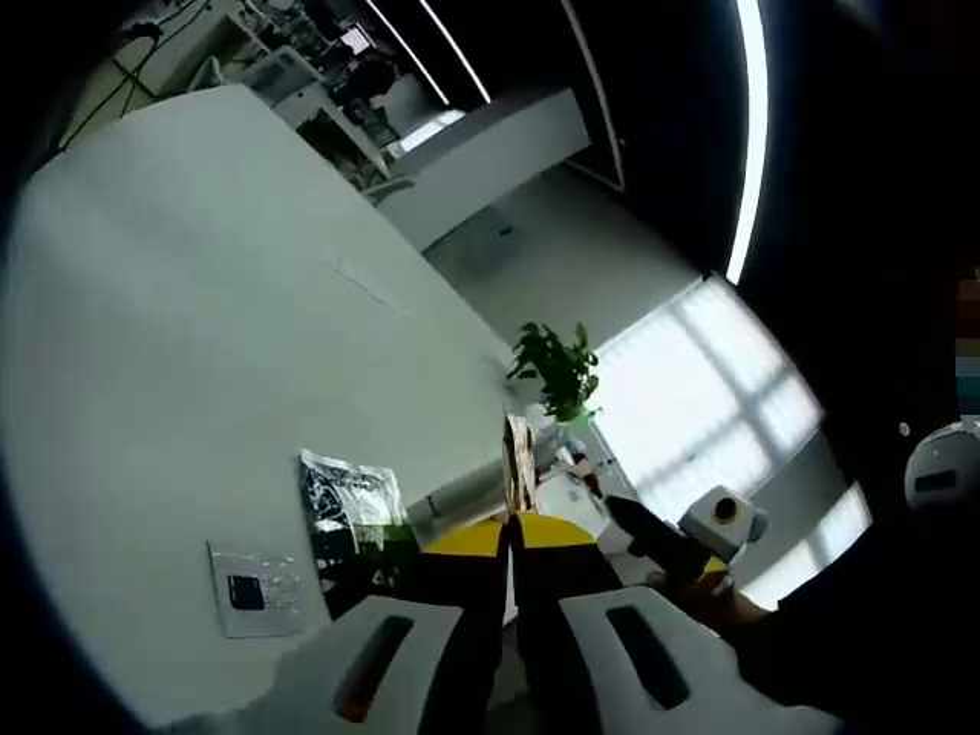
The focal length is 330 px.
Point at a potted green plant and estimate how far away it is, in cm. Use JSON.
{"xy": [562, 366], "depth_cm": 111.1}
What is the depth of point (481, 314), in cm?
321.7
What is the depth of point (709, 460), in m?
2.043
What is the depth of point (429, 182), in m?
2.589
